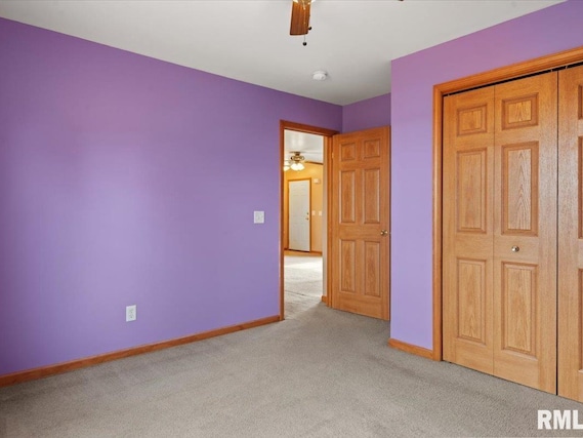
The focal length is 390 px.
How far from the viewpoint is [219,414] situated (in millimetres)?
2236

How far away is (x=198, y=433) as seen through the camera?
6.72 feet

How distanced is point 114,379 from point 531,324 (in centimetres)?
287

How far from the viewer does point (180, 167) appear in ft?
11.4

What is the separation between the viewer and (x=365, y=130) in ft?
14.3

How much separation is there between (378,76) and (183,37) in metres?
1.87

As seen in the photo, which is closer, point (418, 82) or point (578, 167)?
point (578, 167)

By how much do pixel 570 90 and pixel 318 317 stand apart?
120 inches

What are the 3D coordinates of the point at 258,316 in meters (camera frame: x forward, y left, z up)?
(4.05, 0.34, -1.02)

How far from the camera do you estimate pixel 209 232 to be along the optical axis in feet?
12.1

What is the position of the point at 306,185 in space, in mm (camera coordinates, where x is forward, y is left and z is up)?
(11006, -435, 958)

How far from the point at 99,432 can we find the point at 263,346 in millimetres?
1536

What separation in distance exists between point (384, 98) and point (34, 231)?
11.8 ft

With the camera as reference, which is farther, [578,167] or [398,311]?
[398,311]

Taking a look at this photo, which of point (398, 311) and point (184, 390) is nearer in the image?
point (184, 390)

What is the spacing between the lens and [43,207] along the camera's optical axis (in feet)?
9.16

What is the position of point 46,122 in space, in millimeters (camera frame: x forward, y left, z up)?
(2808, 1766, 694)

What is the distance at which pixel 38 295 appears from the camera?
9.10ft

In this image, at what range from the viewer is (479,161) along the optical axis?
282 centimetres

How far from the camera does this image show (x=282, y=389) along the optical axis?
101 inches

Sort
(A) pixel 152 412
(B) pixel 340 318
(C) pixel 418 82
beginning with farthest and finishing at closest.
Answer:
(B) pixel 340 318
(C) pixel 418 82
(A) pixel 152 412

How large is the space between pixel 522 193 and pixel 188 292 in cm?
280

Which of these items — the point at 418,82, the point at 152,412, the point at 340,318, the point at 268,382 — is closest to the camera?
the point at 152,412
